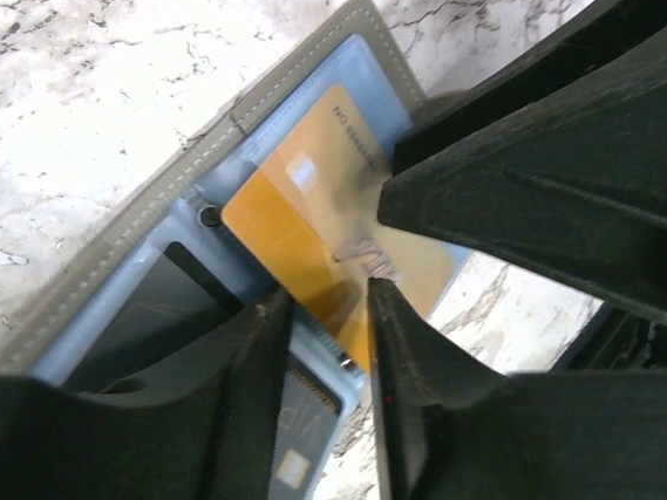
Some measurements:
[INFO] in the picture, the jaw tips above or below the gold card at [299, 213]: below
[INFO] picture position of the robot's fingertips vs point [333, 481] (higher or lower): higher
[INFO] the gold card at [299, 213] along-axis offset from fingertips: 0.014 m
